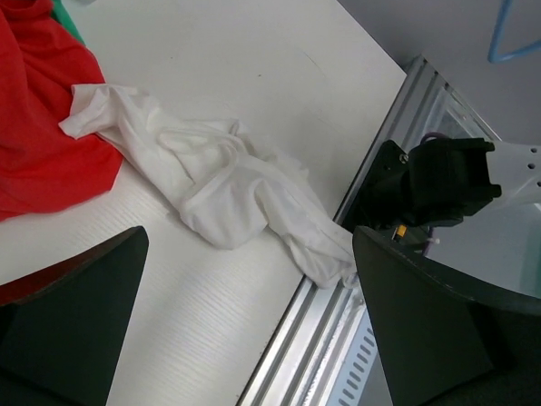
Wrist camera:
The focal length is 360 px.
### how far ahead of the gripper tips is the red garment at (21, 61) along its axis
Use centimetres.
~17.4 cm.

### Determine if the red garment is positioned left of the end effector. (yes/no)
Yes.

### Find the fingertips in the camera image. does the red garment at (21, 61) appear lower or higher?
Higher.

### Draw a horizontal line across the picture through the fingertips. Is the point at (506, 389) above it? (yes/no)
No.

